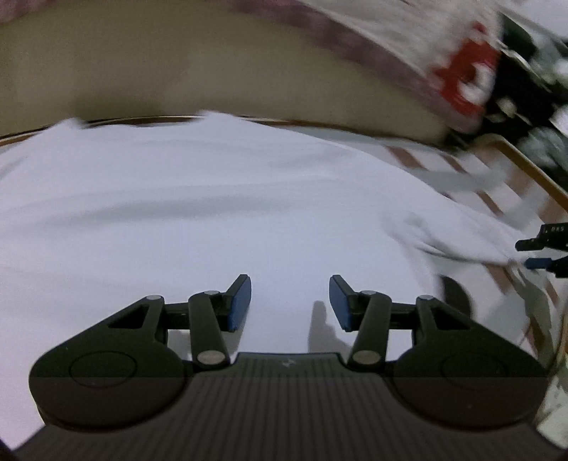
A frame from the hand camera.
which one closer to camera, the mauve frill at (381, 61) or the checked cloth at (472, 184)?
The mauve frill
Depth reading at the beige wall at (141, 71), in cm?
Around 27.9 centimetres
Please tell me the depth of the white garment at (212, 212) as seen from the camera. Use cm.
Around 23.8 centimetres
